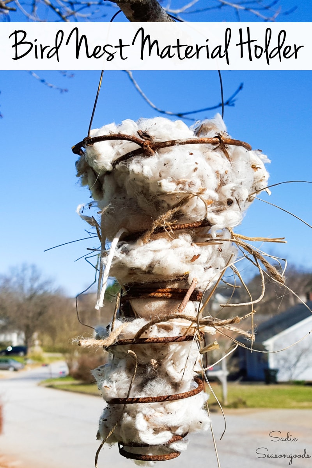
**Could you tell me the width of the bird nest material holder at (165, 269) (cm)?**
10.7cm.

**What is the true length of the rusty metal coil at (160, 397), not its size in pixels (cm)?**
5.3cm.

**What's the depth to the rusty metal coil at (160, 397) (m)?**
0.354m.

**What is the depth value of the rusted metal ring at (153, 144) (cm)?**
36.1cm.

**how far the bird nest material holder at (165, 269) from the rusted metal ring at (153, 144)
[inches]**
2.8in.

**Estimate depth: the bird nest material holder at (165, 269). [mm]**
362mm.

